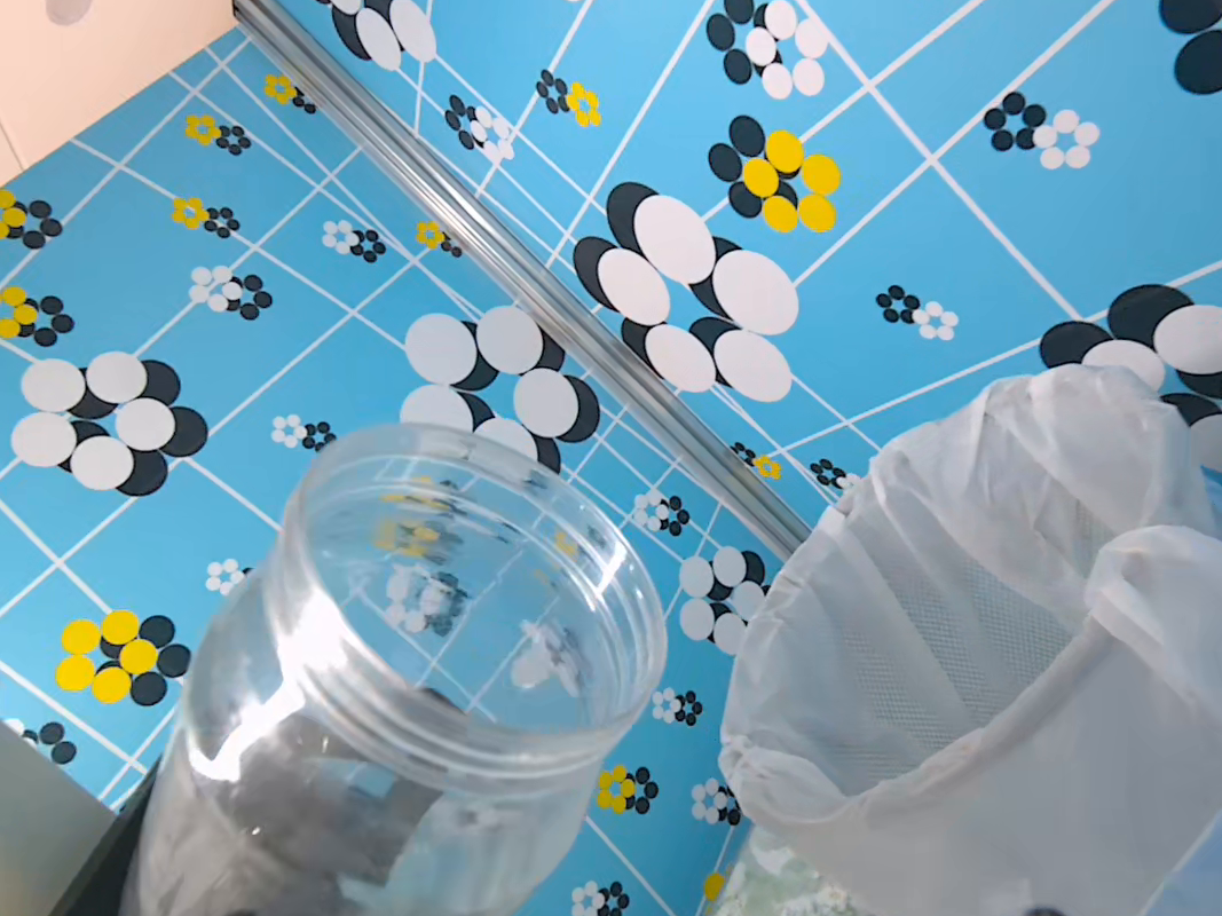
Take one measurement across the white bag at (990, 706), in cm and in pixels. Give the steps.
Actual size ≈ 18.5 cm
Opposite edges: (843, 885), (1193, 460)
Apparent size = √((1193 - 843)² + (885 - 460)²) = 551 px
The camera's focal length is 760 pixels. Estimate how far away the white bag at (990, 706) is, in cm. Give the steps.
Distance = focal length · actual size / apparent size = 760 · 18.5 / 551 = 25.5 cm
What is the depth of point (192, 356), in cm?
74.4
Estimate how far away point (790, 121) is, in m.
0.596
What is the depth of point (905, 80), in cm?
53.0
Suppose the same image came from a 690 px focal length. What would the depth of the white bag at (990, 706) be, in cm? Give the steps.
Distance = focal length · actual size / apparent size = 690 · 18.5 / 551 = 23.2 cm
